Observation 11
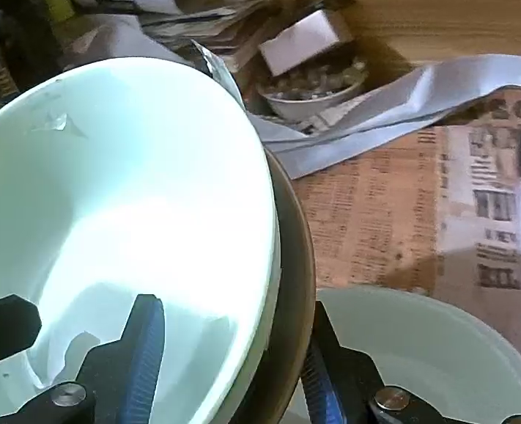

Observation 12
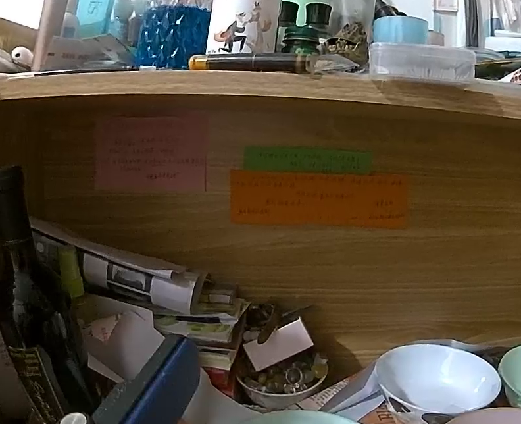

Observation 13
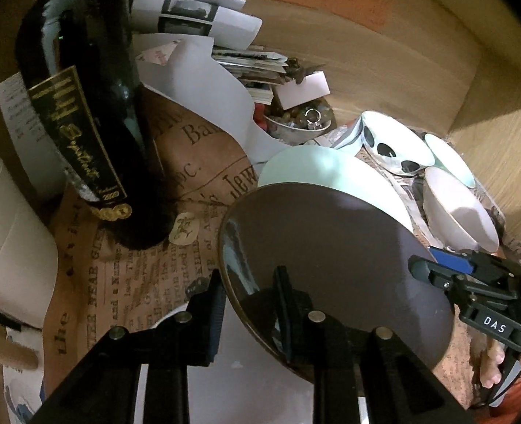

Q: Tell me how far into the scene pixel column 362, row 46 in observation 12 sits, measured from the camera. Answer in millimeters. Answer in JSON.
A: {"estimate_mm": 272}
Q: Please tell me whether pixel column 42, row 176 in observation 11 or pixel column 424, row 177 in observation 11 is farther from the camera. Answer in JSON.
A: {"estimate": "pixel column 424, row 177 in observation 11"}
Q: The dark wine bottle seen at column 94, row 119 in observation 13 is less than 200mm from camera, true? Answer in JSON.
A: {"estimate": true}
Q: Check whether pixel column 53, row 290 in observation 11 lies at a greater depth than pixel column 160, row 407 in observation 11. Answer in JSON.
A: {"estimate": true}
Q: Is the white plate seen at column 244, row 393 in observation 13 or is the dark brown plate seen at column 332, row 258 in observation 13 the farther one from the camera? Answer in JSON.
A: {"estimate": "dark brown plate"}
